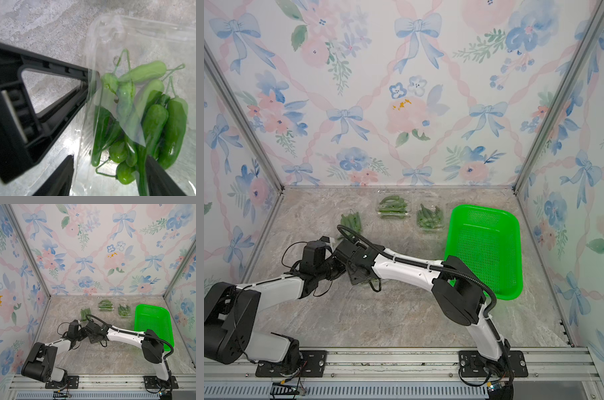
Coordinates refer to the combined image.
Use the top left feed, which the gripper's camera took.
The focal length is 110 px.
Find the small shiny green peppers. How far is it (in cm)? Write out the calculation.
Pixel: (156, 122)
Endpoints: (145, 143), (161, 105)
Apparent size = sqrt((161 - 145)^2 + (143 - 105)^2) = 41 px
Real size: about 4.3 cm
Distance = focal length * real size / apparent size = 110 * 4.3 / 41 = 11.5 cm
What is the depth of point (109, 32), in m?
0.158
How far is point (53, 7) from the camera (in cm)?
15.8
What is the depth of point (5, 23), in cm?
15.9
